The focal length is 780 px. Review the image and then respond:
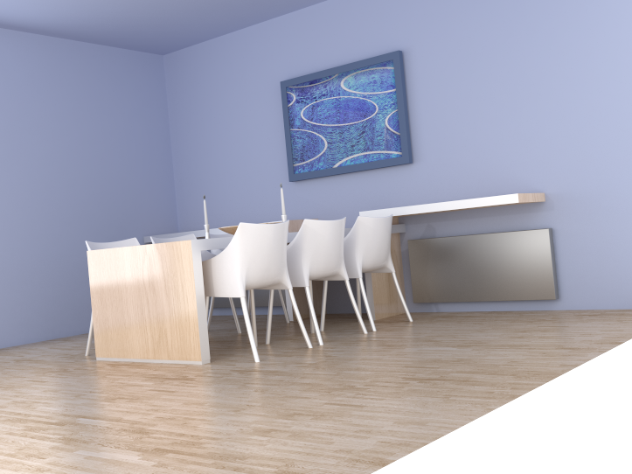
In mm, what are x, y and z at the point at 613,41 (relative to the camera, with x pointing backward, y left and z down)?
(-5211, -1992, -1310)

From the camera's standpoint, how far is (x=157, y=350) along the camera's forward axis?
4.67m

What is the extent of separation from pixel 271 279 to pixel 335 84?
2.50 meters

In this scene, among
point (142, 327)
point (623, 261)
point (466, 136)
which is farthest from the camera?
point (466, 136)

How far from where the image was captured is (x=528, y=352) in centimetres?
387

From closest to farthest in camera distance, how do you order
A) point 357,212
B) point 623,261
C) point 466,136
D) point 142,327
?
1. point 142,327
2. point 623,261
3. point 466,136
4. point 357,212

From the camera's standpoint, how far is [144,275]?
472 centimetres

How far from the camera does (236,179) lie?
24.3 feet

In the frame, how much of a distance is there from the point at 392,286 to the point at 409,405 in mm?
3260

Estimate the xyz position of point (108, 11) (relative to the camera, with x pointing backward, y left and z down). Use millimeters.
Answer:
(-6392, 1721, -1870)

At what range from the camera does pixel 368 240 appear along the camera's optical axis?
5.41 metres

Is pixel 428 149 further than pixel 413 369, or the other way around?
pixel 428 149

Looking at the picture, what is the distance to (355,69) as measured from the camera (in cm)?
642

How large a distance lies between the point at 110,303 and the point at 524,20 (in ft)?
11.5

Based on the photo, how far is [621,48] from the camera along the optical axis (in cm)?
518

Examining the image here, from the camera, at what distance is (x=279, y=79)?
7023mm

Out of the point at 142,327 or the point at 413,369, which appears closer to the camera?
the point at 413,369

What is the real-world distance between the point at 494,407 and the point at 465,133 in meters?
3.48

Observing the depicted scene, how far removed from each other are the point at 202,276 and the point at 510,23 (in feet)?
9.74

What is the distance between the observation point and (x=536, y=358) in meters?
3.70

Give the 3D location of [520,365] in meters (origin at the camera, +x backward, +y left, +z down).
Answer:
(-3.53, -0.93, 0.58)

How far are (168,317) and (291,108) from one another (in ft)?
9.37

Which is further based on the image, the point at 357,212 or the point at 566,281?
the point at 357,212
